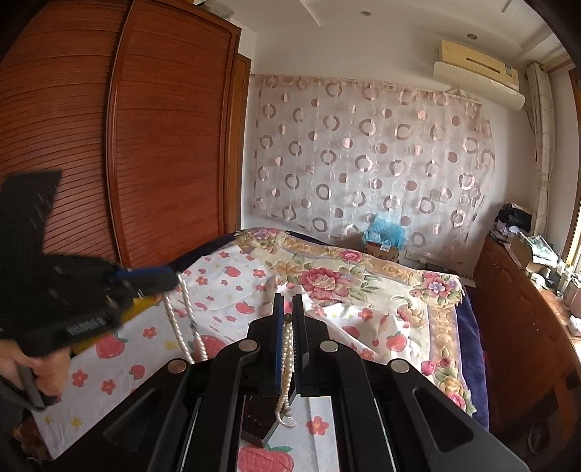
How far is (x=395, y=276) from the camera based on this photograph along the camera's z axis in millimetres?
1182

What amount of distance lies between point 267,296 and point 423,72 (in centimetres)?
212.5

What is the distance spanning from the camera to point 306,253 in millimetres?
1382

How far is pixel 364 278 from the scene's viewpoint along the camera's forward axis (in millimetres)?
1169

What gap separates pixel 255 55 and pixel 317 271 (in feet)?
7.426

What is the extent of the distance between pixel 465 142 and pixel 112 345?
233.3 centimetres

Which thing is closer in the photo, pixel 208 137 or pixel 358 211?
pixel 208 137

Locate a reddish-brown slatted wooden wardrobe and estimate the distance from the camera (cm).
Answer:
(149, 144), 78.9 cm

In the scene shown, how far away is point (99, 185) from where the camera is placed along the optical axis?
0.643m

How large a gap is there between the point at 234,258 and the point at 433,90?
2.018 meters

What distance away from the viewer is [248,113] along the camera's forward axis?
2.074 meters

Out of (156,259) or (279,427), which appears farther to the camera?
(156,259)

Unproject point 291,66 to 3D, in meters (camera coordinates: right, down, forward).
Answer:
(0.017, -1.651, 1.763)

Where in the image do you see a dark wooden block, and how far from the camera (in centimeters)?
[258, 421], 24.9 centimeters

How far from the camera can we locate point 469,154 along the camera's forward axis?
1366 mm

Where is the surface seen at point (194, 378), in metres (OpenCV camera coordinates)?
(-0.035, 0.051, 0.065)

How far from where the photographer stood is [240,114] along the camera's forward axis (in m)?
1.999

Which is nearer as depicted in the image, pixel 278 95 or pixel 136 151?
pixel 136 151

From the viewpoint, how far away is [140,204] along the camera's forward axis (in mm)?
832
